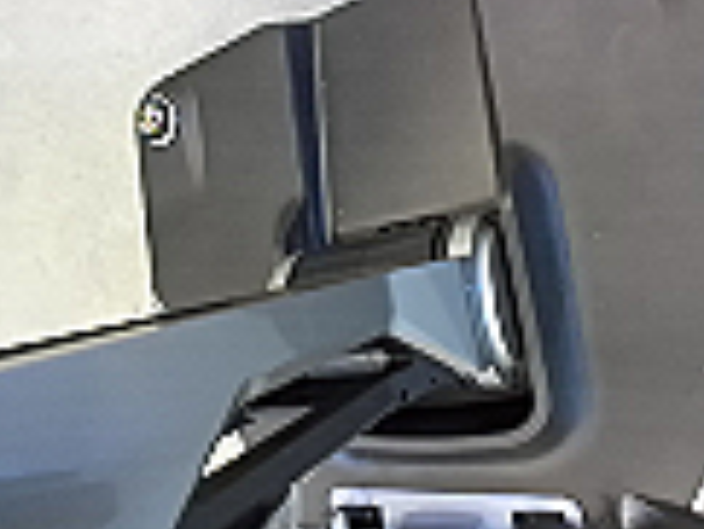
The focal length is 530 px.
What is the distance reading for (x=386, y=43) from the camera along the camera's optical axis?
1.663 feet

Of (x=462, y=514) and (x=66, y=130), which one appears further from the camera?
(x=66, y=130)

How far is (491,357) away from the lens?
1.067ft

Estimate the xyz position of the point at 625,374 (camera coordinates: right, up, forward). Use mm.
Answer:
(188, -76, 348)

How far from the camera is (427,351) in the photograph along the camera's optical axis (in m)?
0.288

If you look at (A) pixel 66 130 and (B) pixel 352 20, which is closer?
(B) pixel 352 20

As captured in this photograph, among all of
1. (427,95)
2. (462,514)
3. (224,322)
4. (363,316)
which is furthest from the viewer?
(427,95)

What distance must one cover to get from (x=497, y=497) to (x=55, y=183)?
3.553 feet

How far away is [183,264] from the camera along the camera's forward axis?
594 mm

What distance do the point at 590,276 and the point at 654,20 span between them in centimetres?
18.2

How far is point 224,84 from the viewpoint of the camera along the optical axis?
56.0 cm

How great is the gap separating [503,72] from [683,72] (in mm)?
124

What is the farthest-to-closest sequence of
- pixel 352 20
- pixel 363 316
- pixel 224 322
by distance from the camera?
pixel 352 20, pixel 363 316, pixel 224 322

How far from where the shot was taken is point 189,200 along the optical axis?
58.7 centimetres

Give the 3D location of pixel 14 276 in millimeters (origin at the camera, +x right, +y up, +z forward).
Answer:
(-757, -27, 1239)

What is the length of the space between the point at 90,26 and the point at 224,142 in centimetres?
66.3

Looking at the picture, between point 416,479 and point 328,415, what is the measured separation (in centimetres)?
25.6

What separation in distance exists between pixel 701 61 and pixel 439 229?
0.681 ft

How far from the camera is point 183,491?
15.4 cm

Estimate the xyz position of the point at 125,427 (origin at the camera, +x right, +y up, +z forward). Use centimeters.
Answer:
(-5.9, -4.3, 14.2)

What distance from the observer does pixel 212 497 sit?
0.174 m

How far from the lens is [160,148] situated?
604 mm

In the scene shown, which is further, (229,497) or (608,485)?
(608,485)
